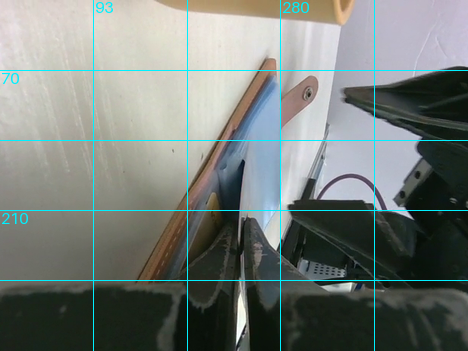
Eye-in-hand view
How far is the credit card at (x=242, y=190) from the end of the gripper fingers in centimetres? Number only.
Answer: 1.6
